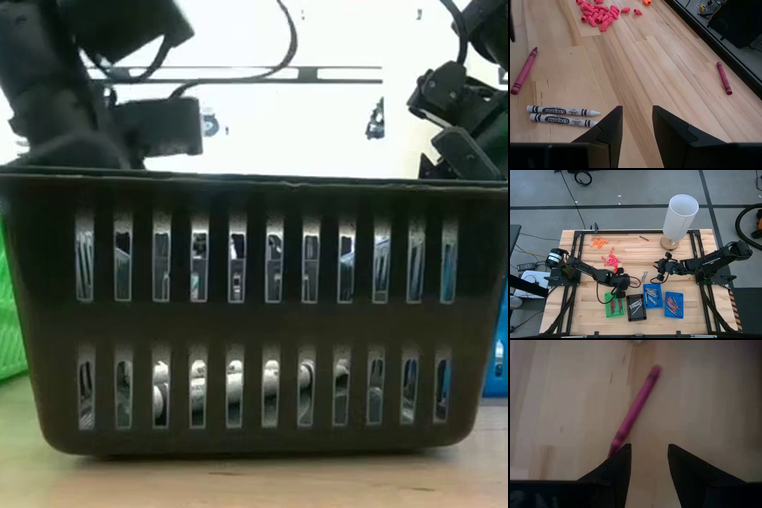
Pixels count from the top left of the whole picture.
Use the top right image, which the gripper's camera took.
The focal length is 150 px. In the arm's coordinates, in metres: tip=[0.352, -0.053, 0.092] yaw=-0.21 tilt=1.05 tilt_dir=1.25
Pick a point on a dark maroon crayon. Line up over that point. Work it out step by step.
Dark maroon crayon: at (723, 78)
Spot straight below the gripper: (618, 150)
Offset right in the image ≈ 0.210 m
Offset up in the image ≈ 0.147 m
Image right, in the arm's axes = (cos(yaw), sin(yaw)) = (cos(-0.21), sin(-0.21)) = (0.978, -0.208)
Image up, in the arm's axes = (-sin(yaw), cos(yaw)) = (0.208, 0.978)
Move = offset right · image right + offset up · image up = 0.210 · (0.978, -0.208) + 0.147 · (0.208, 0.978) = (0.236, 0.100) m
Goal = tip + move = (0.352, -0.053) + (0.236, 0.100) = (0.588, 0.047) m
Length of the move = √(0.236² + 0.100²) = 0.256 m
Lined up before the move (within 0.02 m)? 0.256 ≥ 0.02, so no
